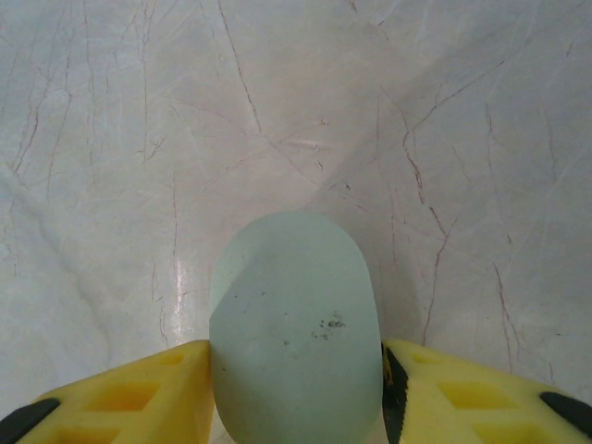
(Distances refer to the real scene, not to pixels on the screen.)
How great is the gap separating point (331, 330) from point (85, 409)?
0.049 metres

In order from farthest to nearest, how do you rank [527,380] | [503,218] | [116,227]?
[116,227] > [503,218] > [527,380]

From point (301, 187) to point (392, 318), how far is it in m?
0.050

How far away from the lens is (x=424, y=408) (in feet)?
0.212

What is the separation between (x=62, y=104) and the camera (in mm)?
148

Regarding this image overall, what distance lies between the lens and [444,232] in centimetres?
10.8

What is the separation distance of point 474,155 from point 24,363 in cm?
16.1

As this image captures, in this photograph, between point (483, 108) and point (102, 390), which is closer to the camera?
point (102, 390)

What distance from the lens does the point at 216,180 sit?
0.413ft

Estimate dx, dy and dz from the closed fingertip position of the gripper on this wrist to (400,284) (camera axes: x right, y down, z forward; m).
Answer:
(0.030, -0.017, 0.013)

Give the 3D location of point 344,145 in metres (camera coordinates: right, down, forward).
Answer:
(0.018, -0.026, 0.122)

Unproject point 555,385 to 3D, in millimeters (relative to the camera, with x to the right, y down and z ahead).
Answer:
(68, 42, 93)

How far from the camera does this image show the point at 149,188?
0.426 feet

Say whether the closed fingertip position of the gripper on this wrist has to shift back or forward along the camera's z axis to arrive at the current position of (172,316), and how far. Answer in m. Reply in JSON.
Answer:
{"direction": "forward", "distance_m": 0.022}

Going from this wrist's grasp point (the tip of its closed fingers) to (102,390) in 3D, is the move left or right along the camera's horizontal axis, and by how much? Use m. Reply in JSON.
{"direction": "left", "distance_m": 0.037}

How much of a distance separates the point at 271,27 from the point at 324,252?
100 millimetres

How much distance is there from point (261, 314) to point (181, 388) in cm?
2.3

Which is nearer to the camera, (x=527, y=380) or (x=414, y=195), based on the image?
(x=527, y=380)

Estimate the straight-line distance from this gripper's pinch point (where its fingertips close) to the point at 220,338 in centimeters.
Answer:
2.1

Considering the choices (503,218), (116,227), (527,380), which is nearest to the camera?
(527,380)

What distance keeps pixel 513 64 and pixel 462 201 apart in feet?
0.170

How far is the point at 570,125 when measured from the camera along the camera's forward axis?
0.111 m

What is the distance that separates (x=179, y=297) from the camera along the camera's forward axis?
0.117 metres

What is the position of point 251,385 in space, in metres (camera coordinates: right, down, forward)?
(-0.009, 0.036, 0.081)

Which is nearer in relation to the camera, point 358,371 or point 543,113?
point 358,371

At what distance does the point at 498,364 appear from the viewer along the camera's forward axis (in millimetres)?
96

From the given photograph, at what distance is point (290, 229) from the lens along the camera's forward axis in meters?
0.093
